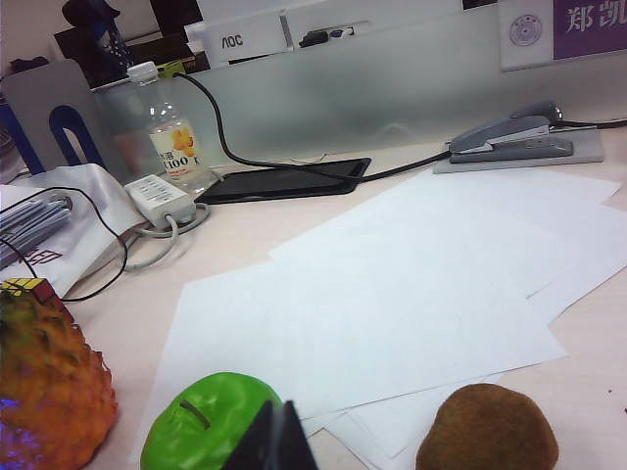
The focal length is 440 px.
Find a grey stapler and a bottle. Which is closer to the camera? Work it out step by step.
Grey stapler: pixel (519, 136), depth ≈ 52.1 cm
Bottle: pixel (170, 131), depth ≈ 67.8 cm
Compare the depths: 52.1 < 67.8
Answer: grey stapler
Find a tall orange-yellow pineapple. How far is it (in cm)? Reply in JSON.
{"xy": [57, 396], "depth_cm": 27.6}
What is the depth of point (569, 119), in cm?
58.3
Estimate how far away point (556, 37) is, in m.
0.53
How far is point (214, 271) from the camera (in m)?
0.49
